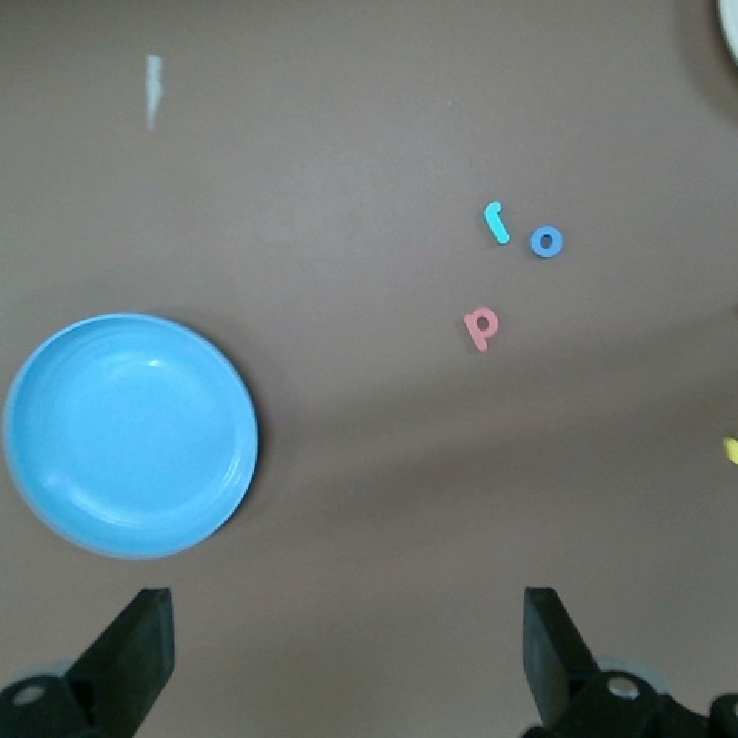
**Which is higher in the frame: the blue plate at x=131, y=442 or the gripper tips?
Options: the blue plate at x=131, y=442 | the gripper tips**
the blue plate at x=131, y=442

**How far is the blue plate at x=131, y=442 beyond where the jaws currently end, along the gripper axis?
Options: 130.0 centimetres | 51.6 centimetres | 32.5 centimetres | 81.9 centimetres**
32.5 centimetres

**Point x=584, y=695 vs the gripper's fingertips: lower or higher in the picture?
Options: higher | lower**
lower

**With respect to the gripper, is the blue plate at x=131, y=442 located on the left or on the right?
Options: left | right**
left

